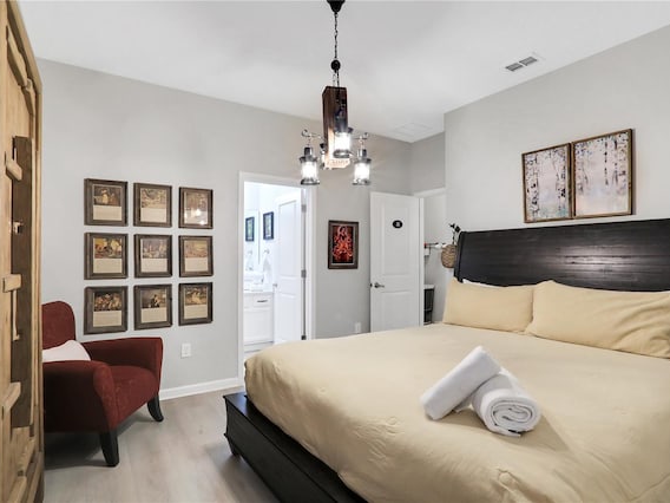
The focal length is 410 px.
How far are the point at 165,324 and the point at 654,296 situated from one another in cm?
367

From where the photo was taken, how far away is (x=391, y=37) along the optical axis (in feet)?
9.24

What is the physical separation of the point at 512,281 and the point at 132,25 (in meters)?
3.44

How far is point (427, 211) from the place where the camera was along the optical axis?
692 cm

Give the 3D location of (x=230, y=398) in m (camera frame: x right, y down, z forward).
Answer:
(-0.67, 0.95, 2.68)

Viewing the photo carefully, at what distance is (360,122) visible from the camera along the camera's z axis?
4.58 m

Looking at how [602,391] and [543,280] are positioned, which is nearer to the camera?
[602,391]

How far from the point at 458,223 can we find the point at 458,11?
2095mm

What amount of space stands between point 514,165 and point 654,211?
3.84ft

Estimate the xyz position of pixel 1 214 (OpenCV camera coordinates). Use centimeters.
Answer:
(-96, -11, 121)

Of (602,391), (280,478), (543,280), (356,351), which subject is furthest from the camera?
(543,280)

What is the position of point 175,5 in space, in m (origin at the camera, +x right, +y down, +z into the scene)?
(-0.96, -1.48, 2.51)

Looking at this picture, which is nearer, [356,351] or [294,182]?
[356,351]

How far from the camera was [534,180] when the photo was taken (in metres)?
3.44

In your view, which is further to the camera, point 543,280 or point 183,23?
point 543,280

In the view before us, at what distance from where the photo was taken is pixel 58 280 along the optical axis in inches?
129

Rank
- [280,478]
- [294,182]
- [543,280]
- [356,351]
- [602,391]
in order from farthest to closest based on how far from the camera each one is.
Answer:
[294,182] → [543,280] → [356,351] → [280,478] → [602,391]

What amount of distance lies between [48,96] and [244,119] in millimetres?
1578

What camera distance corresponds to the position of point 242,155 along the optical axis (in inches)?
161

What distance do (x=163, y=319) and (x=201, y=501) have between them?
1.89 m

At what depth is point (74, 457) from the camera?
262 cm

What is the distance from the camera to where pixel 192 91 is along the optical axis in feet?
12.5

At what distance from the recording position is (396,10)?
251cm
